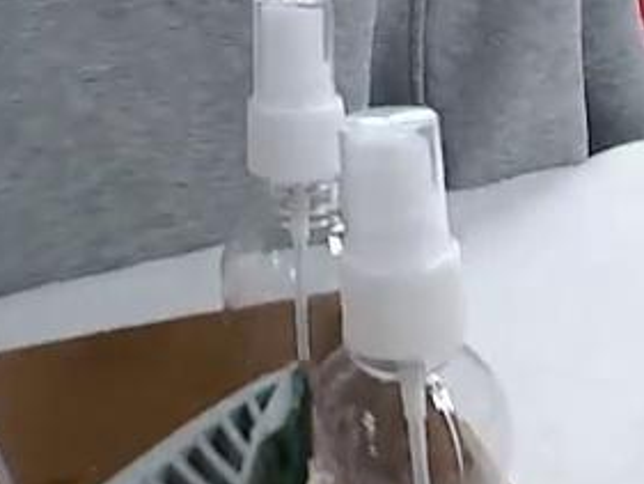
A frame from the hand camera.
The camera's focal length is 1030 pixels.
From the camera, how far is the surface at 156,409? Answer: 36.6 cm.
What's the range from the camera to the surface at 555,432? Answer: 38.9 cm.
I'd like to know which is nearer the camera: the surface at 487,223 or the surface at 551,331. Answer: The surface at 551,331.
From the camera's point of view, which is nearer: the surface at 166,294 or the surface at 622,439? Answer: The surface at 622,439.
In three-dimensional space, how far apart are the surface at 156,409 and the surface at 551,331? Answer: 17.2 cm.
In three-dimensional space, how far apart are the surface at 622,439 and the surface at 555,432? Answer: 2.4 cm.
